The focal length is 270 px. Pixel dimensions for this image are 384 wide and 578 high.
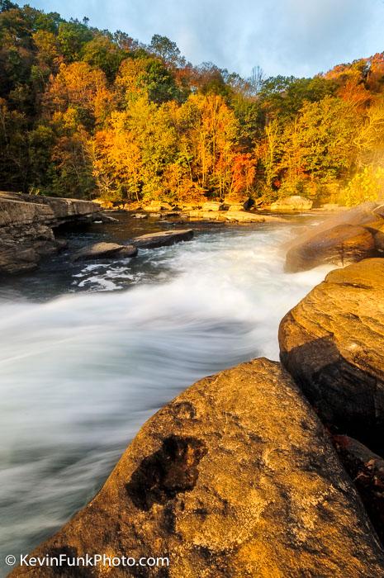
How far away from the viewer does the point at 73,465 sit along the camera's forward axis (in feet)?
9.50

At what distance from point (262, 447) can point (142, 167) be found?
30.5m

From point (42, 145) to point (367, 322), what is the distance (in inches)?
1393

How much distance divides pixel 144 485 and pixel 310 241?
316 inches

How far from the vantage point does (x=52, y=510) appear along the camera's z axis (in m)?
2.43

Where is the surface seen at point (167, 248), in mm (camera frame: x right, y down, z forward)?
(-1150, -1860, 12570)

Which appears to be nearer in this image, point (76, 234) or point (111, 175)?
point (76, 234)

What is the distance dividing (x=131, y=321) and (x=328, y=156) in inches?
1190

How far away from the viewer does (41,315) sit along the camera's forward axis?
6.46 m

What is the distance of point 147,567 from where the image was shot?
48.5 inches

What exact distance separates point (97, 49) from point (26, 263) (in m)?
54.0

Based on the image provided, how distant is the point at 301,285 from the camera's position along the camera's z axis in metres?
7.30

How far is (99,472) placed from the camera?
9.16ft

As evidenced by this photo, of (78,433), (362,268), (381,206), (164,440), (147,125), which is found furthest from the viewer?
(147,125)

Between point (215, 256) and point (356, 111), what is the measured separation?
104 feet

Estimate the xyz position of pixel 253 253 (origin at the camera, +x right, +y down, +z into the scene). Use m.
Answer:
(2.55, -1.48, 11.16)

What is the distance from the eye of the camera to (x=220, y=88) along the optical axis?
4094cm

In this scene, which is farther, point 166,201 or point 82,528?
point 166,201

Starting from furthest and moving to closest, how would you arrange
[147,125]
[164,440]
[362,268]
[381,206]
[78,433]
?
1. [147,125]
2. [381,206]
3. [362,268]
4. [78,433]
5. [164,440]

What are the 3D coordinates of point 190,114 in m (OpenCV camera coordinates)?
(-0.17, -17.89, 27.73)

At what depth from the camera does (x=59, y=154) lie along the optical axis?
96.0 feet

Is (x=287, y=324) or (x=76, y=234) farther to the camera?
(x=76, y=234)

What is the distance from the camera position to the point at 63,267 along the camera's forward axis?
984 cm
